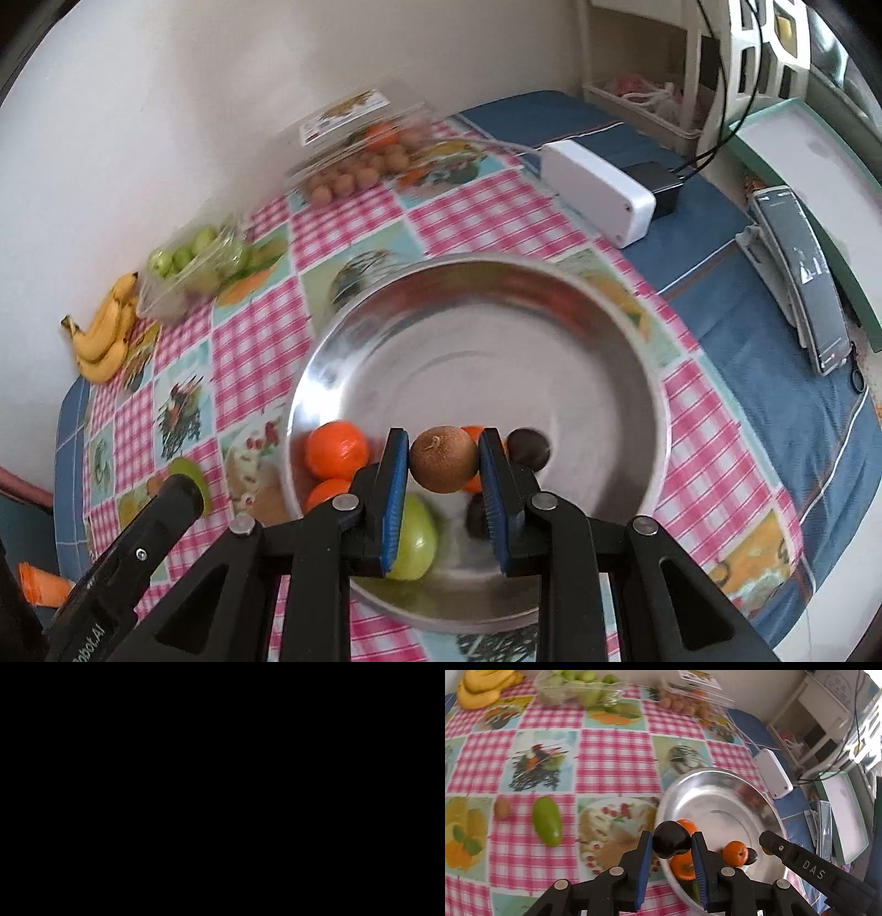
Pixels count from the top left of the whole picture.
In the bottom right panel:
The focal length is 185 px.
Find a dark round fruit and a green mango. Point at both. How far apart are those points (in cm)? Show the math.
Dark round fruit: at (670, 839), depth ~ 11.5 cm
Green mango: at (547, 821), depth ~ 15.8 cm
Difference across the image ~ 12.7 cm
Depth difference = 15.8 - 11.5 = 4.3 cm
Distance = sqrt(difference across the image**2 + depth difference**2) = sqrt(12.7**2 + 4.3**2) = 13.4 cm
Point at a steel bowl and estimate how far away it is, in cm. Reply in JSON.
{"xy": [715, 786], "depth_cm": 29.6}
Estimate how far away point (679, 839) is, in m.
0.12
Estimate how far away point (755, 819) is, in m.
0.30
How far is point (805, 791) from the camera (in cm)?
45.8
